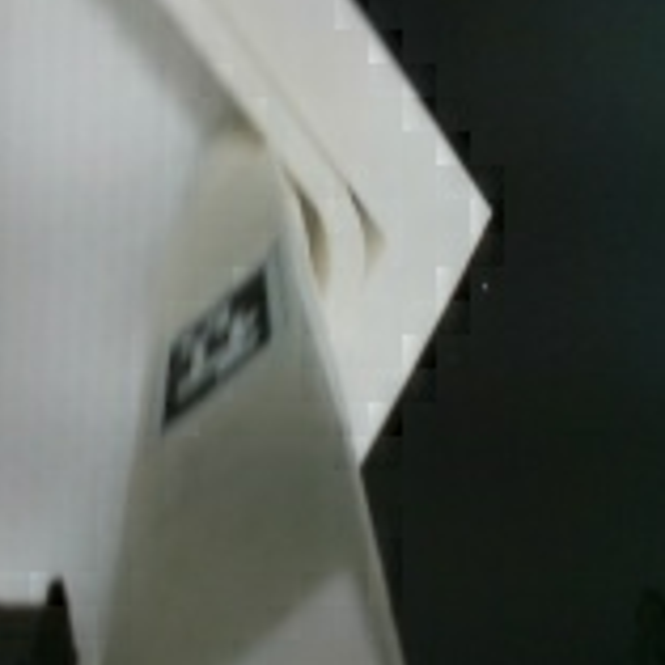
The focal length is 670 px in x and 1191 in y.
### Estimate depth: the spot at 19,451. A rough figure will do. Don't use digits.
Twenty centimetres.

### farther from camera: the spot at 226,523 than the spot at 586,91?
No.

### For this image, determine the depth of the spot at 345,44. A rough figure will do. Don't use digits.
Sixteen centimetres.

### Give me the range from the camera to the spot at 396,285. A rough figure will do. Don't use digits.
Eighteen centimetres.

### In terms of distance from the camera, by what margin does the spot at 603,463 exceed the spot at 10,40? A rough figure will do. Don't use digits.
Six centimetres.

